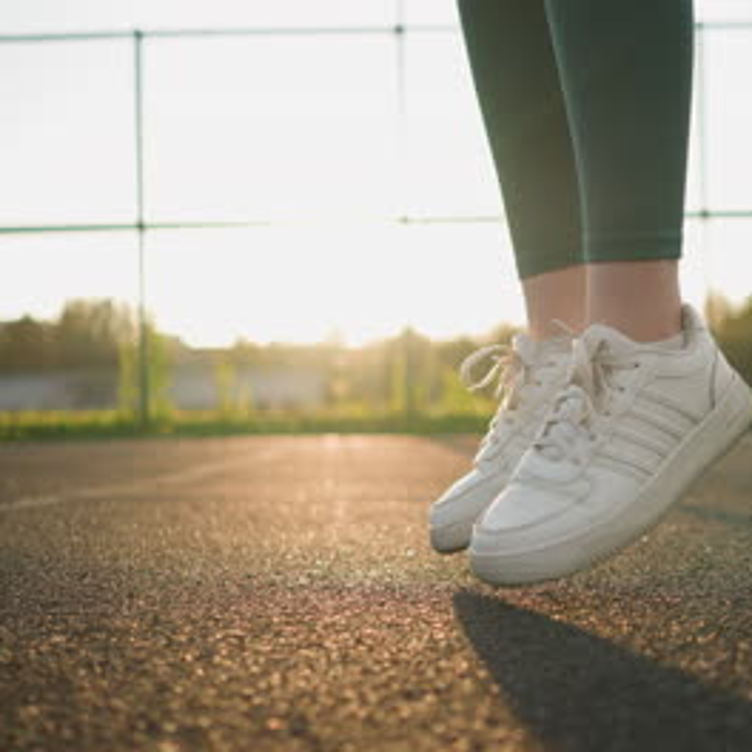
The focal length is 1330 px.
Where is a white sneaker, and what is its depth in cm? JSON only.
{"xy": [613, 451], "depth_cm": 99.3}
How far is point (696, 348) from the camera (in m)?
1.056
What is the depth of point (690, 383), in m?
1.047
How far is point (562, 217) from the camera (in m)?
1.202
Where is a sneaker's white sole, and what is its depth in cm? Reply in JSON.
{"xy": [639, 508], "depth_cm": 98.8}
